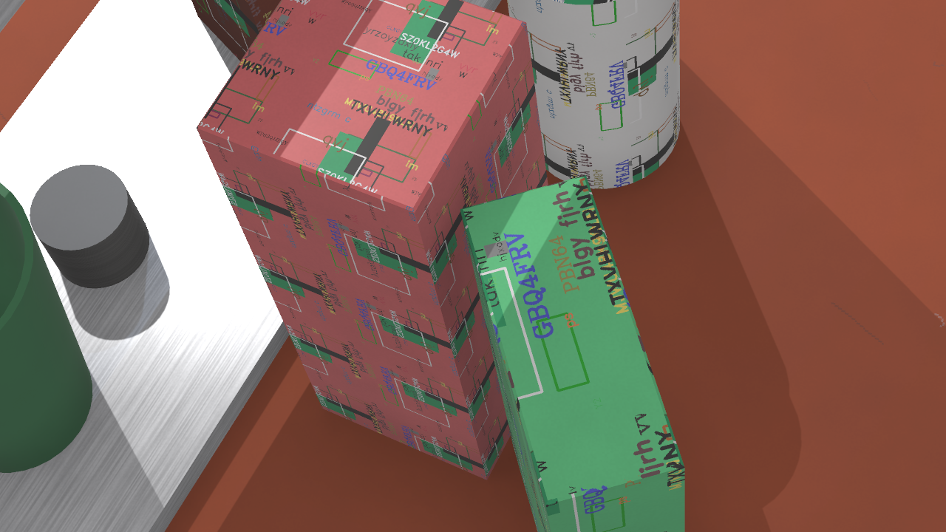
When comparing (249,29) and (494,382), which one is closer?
(494,382)

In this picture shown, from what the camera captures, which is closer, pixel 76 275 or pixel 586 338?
pixel 586 338

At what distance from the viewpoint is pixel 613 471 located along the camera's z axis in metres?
0.45

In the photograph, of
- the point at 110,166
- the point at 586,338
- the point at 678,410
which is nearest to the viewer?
the point at 586,338

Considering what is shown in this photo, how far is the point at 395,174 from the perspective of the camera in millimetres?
477

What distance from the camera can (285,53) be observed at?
502 mm

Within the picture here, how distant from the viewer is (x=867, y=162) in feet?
2.27

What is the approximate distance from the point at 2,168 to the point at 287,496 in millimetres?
196

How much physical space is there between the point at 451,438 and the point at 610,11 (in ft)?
0.54

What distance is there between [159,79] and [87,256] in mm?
105

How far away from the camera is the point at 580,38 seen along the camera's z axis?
0.60 metres

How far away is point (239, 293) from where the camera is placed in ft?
2.23

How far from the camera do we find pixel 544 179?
57.1 centimetres

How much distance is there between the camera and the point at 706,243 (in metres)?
0.68

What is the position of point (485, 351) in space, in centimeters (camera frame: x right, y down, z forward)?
(0.4, 2.9, 58.1)

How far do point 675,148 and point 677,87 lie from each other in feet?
0.14

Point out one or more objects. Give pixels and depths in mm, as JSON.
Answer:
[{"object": "box", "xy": [380, 199], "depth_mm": 475}]

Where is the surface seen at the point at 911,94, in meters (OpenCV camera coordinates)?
(0.181, -0.071, 0.706)
